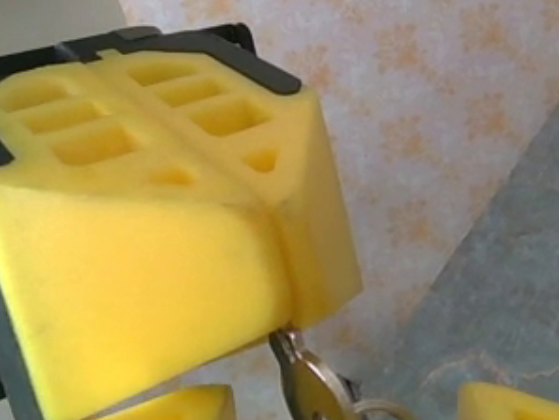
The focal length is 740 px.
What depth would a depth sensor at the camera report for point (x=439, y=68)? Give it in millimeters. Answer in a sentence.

The camera is 748 millimeters from point (x=439, y=68).

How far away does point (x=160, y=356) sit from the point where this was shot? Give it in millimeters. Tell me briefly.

Approximately 88 millimeters.

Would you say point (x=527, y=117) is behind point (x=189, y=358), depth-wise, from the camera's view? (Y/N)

Y

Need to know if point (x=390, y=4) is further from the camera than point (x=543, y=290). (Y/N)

Y

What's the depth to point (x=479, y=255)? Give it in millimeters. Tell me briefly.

About 691 millimeters from the camera.

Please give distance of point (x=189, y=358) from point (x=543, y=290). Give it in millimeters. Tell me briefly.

Roughly 539 millimeters.

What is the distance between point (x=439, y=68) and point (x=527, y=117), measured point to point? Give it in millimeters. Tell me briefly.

About 114 millimeters.

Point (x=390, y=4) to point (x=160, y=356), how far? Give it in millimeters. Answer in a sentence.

I'd say 688 millimeters.

